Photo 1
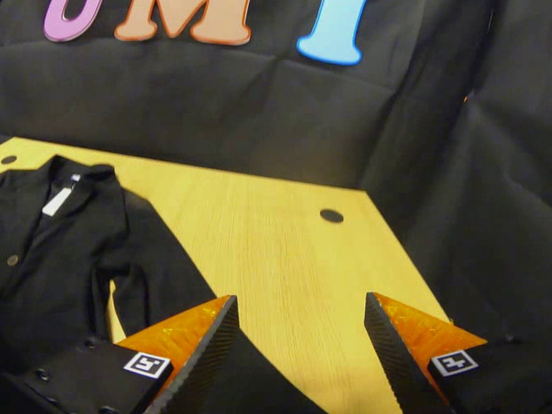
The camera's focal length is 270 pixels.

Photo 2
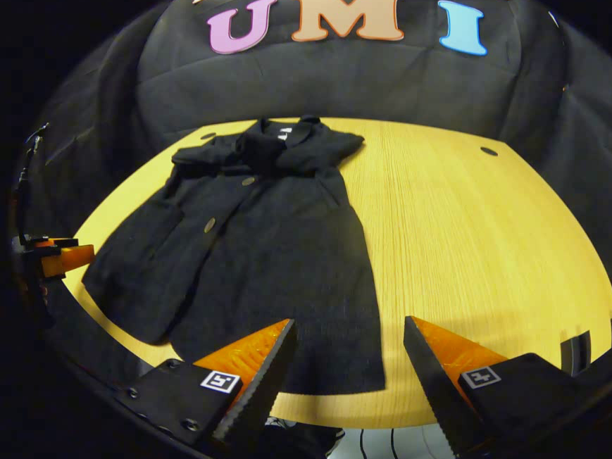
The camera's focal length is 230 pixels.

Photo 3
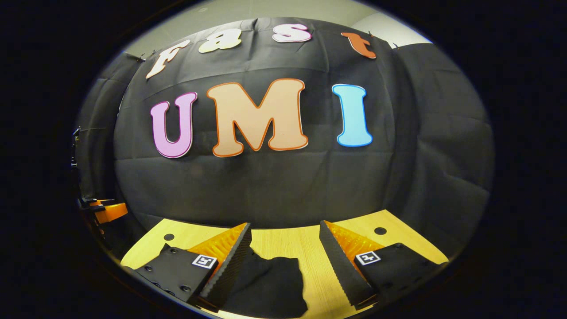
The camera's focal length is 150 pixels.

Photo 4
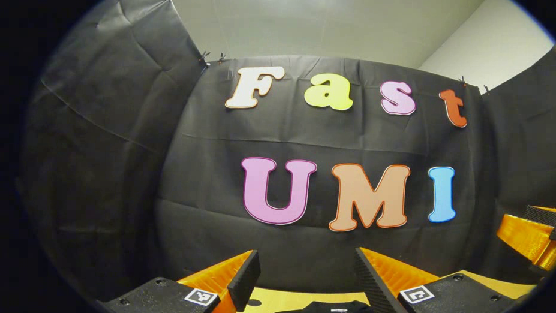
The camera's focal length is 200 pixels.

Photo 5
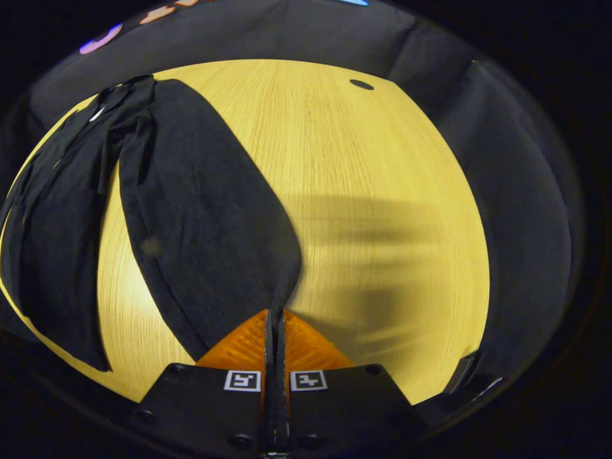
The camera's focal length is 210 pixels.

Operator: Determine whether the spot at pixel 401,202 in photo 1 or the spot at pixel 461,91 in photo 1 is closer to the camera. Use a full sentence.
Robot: Comparing the spot at pixel 401,202 in photo 1 with the spot at pixel 461,91 in photo 1, the nearer to the camera is the spot at pixel 461,91 in photo 1.
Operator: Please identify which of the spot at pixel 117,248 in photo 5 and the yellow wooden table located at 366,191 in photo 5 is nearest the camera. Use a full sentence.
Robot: Of the spot at pixel 117,248 in photo 5 and the yellow wooden table located at 366,191 in photo 5, the one in front from the camera's view is the spot at pixel 117,248 in photo 5.
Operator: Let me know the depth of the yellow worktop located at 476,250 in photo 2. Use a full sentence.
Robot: The yellow worktop located at 476,250 in photo 2 sits 21.9 cm from the camera.
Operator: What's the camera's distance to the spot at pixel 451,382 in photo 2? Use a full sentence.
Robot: The distance from the camera to the spot at pixel 451,382 in photo 2 is 5.9 cm.
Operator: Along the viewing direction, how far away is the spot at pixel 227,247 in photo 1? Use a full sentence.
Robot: Seen from the camera, the spot at pixel 227,247 in photo 1 lies at a depth of 43.0 cm.
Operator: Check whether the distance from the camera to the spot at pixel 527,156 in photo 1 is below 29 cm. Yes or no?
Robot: no
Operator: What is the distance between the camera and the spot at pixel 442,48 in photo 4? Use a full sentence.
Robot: Measured from the camera, the spot at pixel 442,48 in photo 4 is 116.9 cm away.
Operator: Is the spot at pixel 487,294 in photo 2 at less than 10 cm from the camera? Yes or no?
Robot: no
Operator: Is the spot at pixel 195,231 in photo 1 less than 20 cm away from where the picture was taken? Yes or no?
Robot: no
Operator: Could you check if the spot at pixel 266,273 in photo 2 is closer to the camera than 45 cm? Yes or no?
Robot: yes
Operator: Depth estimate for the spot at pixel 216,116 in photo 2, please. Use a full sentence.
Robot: The z-distance from the camera to the spot at pixel 216,116 in photo 2 is 81.1 cm.
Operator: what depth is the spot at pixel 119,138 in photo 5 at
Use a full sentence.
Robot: From where the picture was taken, the spot at pixel 119,138 in photo 5 is about 17.9 cm away.
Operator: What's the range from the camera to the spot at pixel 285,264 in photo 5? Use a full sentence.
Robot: The estimated depth of the spot at pixel 285,264 in photo 5 from the camera is 16.3 cm.
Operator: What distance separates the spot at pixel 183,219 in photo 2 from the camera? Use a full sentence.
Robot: The range from the camera to the spot at pixel 183,219 in photo 2 is 28.7 cm.
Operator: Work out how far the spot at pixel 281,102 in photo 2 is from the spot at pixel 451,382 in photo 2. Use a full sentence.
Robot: distance from the spot at pixel 281,102 in photo 2 to the spot at pixel 451,382 in photo 2 is roughly 91.7 cm
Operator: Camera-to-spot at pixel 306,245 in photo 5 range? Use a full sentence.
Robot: The spot at pixel 306,245 in photo 5 sits 18.0 cm from the camera.
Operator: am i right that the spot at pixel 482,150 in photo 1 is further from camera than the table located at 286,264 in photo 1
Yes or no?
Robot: yes
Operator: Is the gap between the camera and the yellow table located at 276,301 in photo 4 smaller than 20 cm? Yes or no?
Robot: no
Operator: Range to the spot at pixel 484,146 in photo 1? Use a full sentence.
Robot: Judging by eye, the spot at pixel 484,146 in photo 1 is 63.1 cm from the camera.
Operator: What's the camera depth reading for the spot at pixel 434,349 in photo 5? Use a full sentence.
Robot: The spot at pixel 434,349 in photo 5 appears at a camera distance of 16.4 cm.
